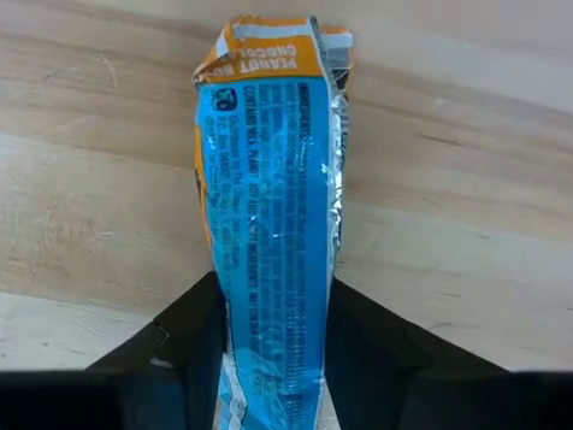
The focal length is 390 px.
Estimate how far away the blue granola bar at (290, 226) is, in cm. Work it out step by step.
Physical size ≈ 2.8 cm
Opposite edges: (207, 221), (340, 229)
Apparent size = sqrt((340 - 207)^2 + (229 - 221)^2) = 133 px
Depth = focal length * physical size / apparent size = 390 * 2.8 / 133 = 8.2 cm
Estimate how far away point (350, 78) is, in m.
0.095
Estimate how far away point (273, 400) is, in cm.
9.2
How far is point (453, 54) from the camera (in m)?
0.095
